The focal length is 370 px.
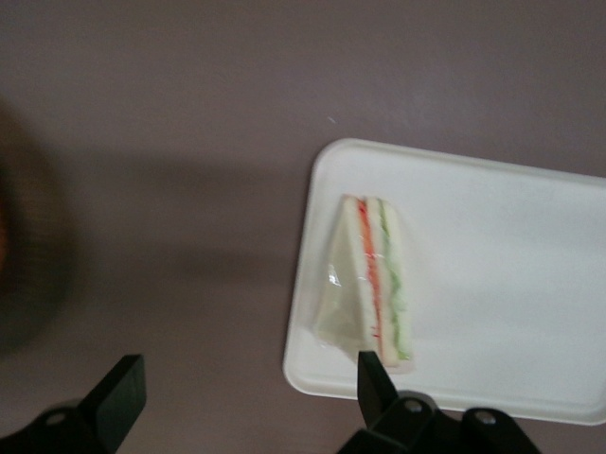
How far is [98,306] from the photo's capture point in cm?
37.0

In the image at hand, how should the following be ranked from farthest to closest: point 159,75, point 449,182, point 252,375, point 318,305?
point 252,375 → point 318,305 → point 449,182 → point 159,75

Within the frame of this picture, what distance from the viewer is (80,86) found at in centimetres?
31.8

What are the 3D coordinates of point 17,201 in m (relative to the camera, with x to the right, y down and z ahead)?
(-0.269, -0.028, 0.341)

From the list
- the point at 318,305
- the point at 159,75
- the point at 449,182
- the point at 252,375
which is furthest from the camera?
the point at 252,375

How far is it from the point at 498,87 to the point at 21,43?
1.354 feet

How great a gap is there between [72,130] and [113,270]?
0.445 ft

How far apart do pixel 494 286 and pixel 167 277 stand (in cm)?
33.0

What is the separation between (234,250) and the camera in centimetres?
35.9

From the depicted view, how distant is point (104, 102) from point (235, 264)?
18.6 centimetres

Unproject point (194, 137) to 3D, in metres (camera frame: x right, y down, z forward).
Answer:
(-0.100, -0.085, 0.331)

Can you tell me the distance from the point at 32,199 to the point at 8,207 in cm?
2.5

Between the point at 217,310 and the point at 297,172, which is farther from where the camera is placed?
the point at 217,310

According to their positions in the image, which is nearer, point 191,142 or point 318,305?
point 191,142

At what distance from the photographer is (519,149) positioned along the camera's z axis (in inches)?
13.35

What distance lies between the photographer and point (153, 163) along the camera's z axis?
0.336m

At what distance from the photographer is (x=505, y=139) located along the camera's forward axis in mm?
337

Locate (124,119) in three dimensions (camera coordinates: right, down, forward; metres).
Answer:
(-0.162, -0.100, 0.326)

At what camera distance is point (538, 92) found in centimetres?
32.7

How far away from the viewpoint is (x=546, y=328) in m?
0.385

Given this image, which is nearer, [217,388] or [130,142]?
[130,142]

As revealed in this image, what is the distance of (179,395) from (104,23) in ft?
1.207

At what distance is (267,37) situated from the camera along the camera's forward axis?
31.2cm
